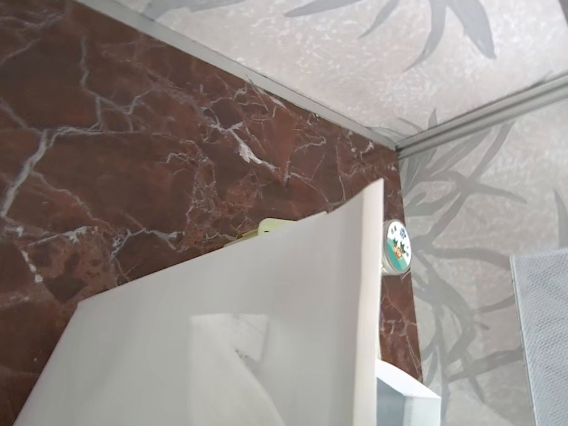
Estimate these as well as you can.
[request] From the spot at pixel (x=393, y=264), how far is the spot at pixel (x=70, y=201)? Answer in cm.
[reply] approximately 43.5 centimeters
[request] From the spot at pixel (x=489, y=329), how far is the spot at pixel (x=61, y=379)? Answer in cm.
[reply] approximately 73.5 centimeters
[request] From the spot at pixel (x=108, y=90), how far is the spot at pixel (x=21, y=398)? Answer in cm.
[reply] approximately 27.9 centimeters
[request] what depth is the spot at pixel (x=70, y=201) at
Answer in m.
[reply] approximately 0.346 meters
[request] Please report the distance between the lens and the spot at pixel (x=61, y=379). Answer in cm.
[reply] approximately 26.9 centimeters
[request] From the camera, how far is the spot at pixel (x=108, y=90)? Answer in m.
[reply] approximately 0.394 meters
